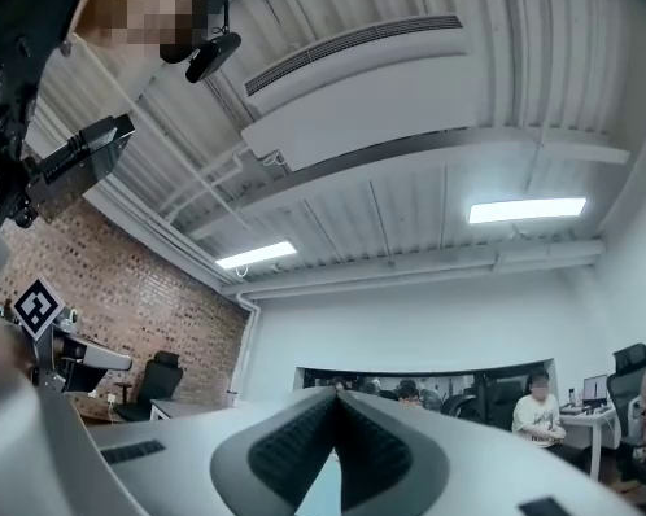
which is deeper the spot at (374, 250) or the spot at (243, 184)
The spot at (374, 250)
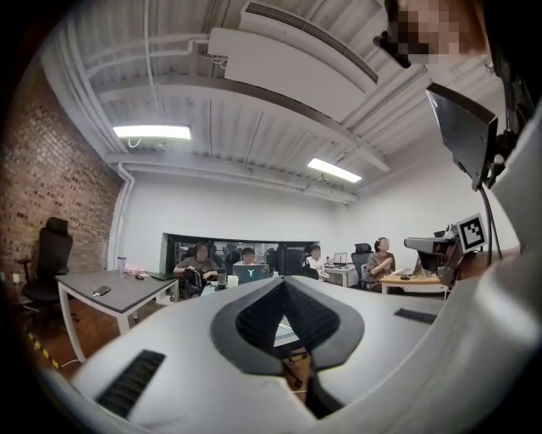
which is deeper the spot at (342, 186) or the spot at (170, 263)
The spot at (342, 186)
